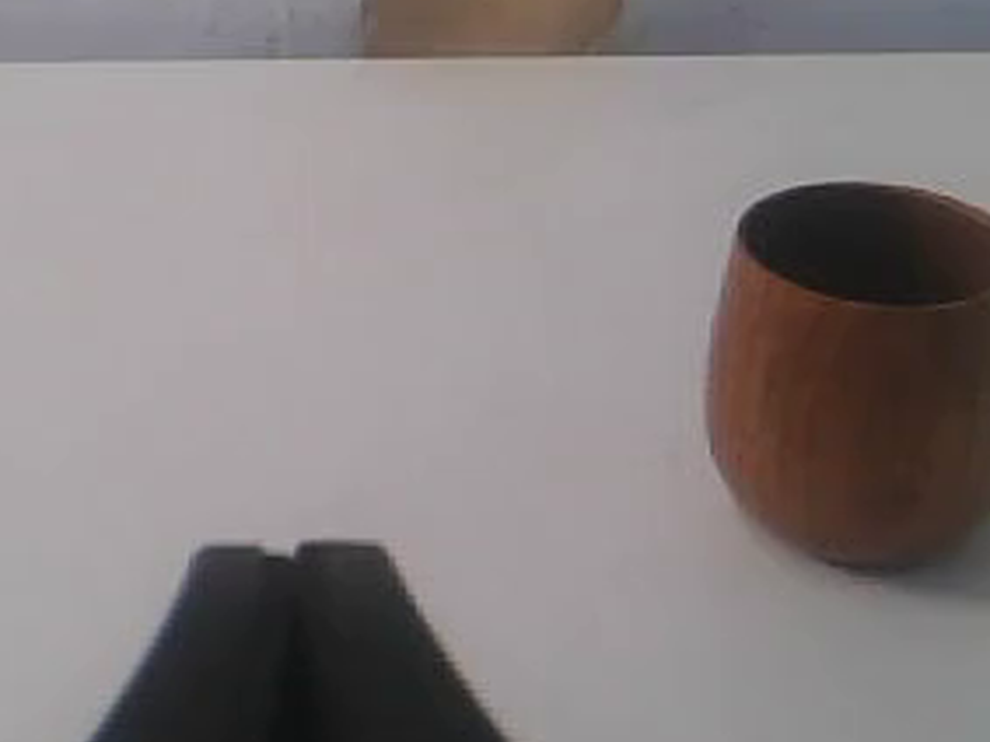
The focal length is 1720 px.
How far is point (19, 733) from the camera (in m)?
0.381
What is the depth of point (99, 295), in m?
0.541
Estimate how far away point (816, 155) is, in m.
0.603
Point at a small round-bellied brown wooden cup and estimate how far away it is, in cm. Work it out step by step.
Pixel: (869, 348)
Endpoints: (848, 566), (890, 186)
Apparent size = √((890 − 848)² + (566 − 186)²) = 382 px
Physical size ≈ 9.2 cm
Depth = focal length × physical size / apparent size = 1720 × 9.2 / 382 = 41.4 cm
